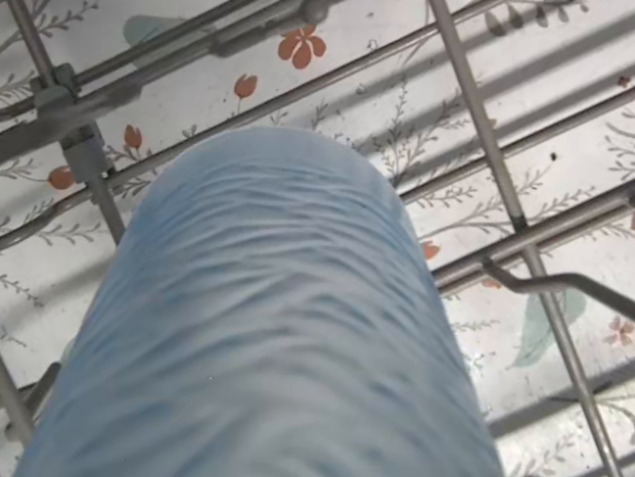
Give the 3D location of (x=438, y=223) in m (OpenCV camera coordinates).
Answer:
(0.040, -0.006, 0.232)

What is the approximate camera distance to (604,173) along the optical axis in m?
0.233

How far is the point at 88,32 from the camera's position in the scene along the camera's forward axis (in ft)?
0.677

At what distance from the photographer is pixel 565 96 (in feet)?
0.740

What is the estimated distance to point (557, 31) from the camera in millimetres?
220

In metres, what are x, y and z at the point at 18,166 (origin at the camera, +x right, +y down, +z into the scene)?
(-0.103, -0.024, 0.215)

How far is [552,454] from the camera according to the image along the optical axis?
0.841 ft

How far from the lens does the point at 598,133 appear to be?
23.0 cm

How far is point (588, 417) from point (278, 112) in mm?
145

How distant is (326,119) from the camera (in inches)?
8.68

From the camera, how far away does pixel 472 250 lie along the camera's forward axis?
0.772 ft

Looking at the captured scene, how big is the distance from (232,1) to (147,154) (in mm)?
56

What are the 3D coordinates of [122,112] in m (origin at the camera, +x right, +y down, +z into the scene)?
(-0.066, -0.040, 0.214)

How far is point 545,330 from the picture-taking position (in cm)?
24.6
